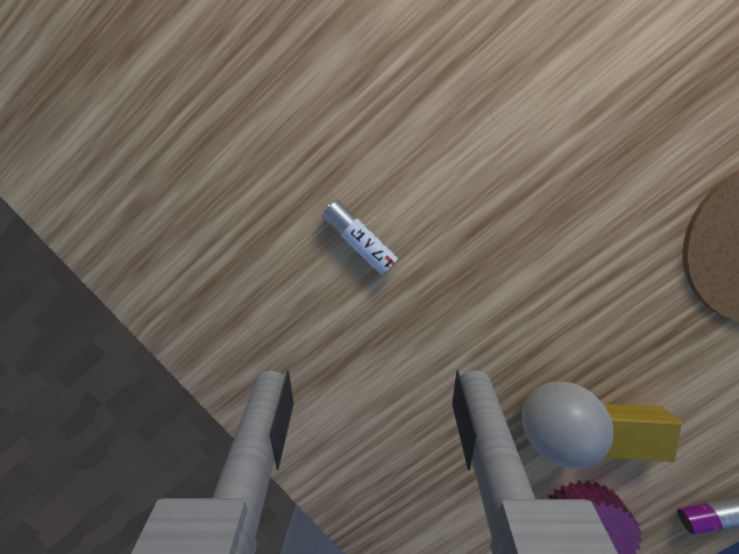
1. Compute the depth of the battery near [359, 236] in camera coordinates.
0.214 metres.
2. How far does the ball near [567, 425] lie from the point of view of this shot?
0.199 metres.
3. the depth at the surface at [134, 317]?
0.248 metres.
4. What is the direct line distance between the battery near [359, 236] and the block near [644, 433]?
0.203 metres.
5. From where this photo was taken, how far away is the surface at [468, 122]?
0.211 metres.
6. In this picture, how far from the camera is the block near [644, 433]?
0.223 metres.
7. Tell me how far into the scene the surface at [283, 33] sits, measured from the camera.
0.207 metres.
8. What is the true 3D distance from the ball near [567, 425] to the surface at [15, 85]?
0.373 metres.
